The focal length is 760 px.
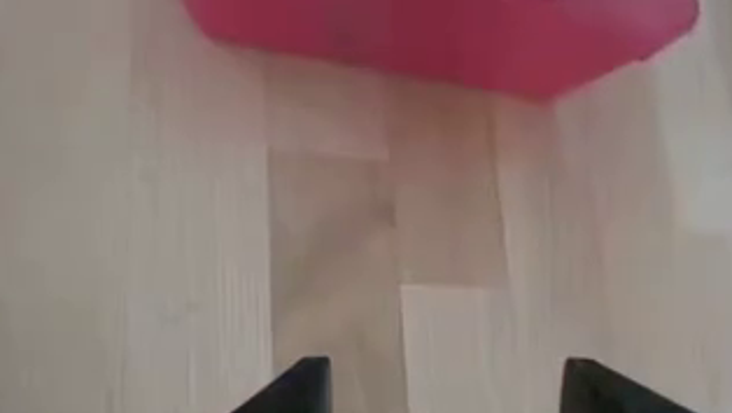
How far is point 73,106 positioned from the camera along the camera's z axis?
244 millimetres

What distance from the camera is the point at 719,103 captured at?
1.199 feet

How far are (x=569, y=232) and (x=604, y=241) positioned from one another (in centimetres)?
1.7

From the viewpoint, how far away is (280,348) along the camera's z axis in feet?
0.79

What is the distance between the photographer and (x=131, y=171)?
243 millimetres

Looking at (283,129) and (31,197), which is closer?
(31,197)

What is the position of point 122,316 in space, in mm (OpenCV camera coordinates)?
(-72, 33, 225)

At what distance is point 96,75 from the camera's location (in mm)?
251

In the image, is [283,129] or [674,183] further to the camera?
[674,183]

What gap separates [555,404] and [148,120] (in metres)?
0.17

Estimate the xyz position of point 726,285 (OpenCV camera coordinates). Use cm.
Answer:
(15.8, 3.5, 32.6)

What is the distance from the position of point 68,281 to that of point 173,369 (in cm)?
4.0

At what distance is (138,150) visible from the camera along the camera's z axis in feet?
0.81

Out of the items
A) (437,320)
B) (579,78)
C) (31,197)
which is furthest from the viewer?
(579,78)

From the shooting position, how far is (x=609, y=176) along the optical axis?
0.32 metres

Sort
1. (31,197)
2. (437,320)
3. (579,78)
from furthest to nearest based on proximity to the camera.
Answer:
(579,78) → (437,320) → (31,197)

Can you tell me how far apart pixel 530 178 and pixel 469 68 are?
50mm

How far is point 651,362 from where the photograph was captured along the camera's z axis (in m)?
0.30

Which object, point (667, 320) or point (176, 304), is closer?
point (176, 304)

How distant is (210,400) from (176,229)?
55 mm

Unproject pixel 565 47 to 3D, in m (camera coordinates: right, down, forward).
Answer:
(0.074, -0.058, 0.284)

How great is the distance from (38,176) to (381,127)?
0.391 feet

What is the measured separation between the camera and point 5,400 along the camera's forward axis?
0.673ft
